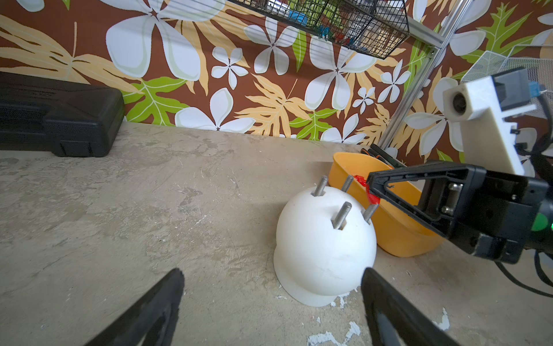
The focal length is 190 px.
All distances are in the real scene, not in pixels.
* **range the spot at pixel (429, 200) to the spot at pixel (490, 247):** 0.053m
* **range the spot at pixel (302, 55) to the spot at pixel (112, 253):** 0.588m
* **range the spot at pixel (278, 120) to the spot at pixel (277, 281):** 0.491m
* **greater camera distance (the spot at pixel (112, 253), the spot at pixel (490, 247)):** The spot at pixel (112, 253)
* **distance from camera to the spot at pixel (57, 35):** 0.374m
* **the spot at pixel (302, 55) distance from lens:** 0.560m
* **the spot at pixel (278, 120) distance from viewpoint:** 0.646m
